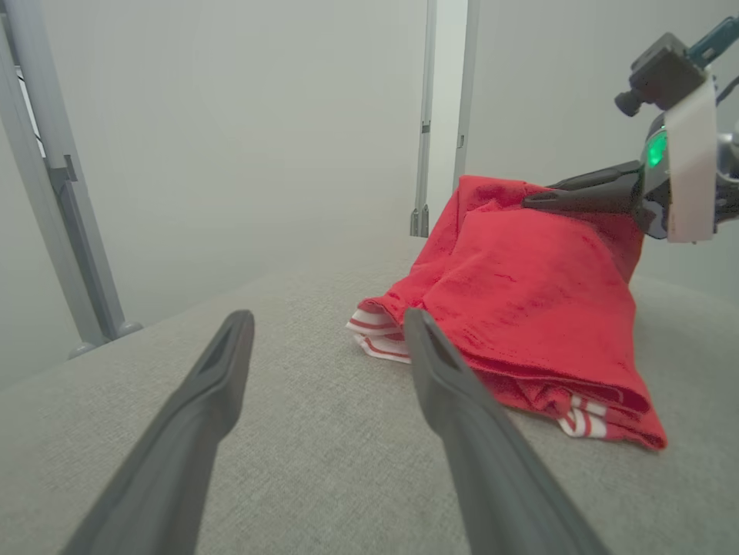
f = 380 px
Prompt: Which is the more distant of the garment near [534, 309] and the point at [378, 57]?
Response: The point at [378, 57]

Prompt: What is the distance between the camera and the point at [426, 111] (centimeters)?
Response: 115.5 cm

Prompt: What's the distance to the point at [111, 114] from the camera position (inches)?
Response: 19.5 in

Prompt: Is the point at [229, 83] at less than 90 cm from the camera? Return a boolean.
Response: True

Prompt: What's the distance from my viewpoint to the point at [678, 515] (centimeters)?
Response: 16.9 cm

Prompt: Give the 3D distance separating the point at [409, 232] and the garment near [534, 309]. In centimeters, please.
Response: 102.6 cm

